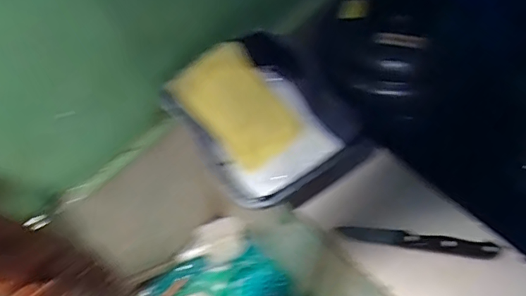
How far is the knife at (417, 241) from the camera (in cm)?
54.3
